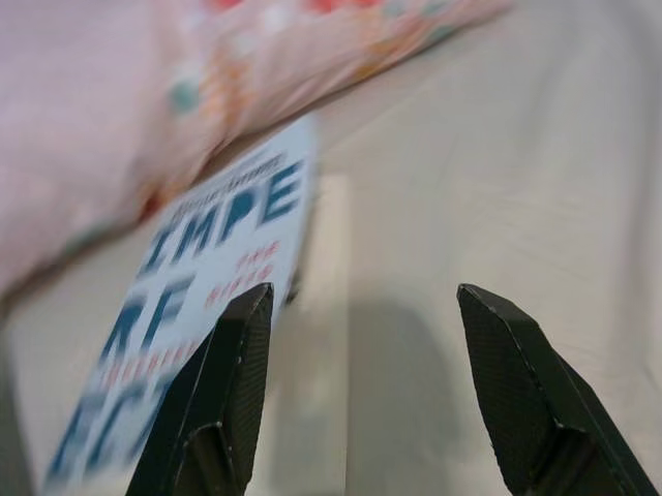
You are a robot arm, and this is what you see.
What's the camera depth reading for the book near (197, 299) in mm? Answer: 220 millimeters
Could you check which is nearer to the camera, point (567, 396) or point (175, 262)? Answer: point (567, 396)
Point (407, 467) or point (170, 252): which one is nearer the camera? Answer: point (407, 467)
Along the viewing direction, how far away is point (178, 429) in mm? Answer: 65 millimeters
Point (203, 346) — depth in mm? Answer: 82 millimeters
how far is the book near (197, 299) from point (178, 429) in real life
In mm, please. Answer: 162 millimeters
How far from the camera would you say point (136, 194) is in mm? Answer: 306 millimeters
